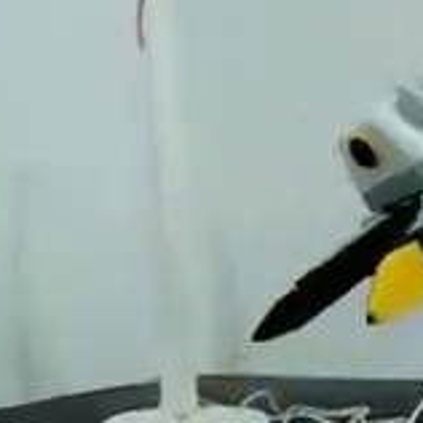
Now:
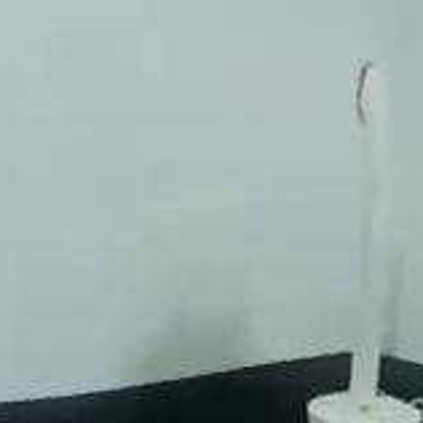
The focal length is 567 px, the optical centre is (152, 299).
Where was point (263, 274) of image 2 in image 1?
[49, 280]
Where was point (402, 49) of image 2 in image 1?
[209, 20]
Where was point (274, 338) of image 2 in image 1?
[76, 361]
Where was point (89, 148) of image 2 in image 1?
out of view
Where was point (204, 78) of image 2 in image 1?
out of view
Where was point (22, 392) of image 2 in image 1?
out of view
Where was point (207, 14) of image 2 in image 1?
out of view
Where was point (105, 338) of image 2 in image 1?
out of view
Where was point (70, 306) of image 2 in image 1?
out of view
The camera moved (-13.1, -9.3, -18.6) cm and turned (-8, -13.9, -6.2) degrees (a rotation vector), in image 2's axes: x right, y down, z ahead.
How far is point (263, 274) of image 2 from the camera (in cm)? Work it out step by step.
In image 1: (49, 280)
Lens distortion: small
Corrected for the turn = (49, 280) rotated by (8, 13.9, 6.2) degrees = (194, 197)
Disparity in y = 197 − 274 = -77 px
Pixels from centre = 197 − 299 = -102 px
Depth = (focal length × move down − pixels from centre × move ahead) ÷ disparity = (567 × (-9.3) − (-102) × (-18.6)) ÷ (-77) = (-5273.1 − 1897.2) ÷ (-77) = -7170.3 ÷ (-77) = 93.1 cm
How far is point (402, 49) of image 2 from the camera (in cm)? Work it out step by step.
In image 1: (209, 20)
Lens distortion: too large to triangulate
Depth by eye ≈ 97.6 cm
